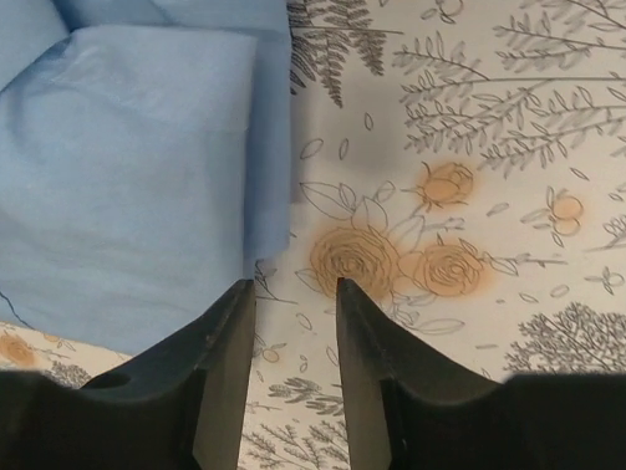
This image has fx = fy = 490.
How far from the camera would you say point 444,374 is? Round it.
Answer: 3 inches
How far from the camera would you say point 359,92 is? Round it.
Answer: 7 inches
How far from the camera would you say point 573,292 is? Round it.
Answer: 8 inches
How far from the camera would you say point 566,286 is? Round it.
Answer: 8 inches
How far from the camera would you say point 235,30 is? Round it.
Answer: 7 inches
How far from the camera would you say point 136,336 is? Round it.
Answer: 9 inches
